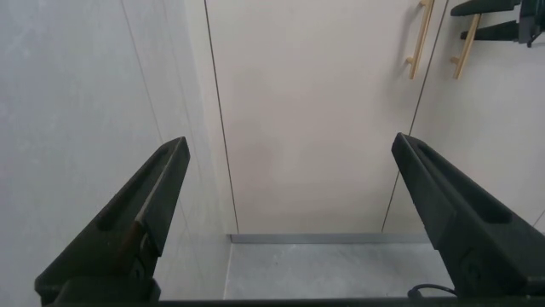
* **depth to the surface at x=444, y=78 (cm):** 62.8
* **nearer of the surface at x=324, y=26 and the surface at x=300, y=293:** surface at x=324, y=26
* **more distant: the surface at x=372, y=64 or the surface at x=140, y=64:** surface at x=372, y=64
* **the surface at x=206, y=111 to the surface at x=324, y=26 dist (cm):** 32.1
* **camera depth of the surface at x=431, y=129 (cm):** 70.2
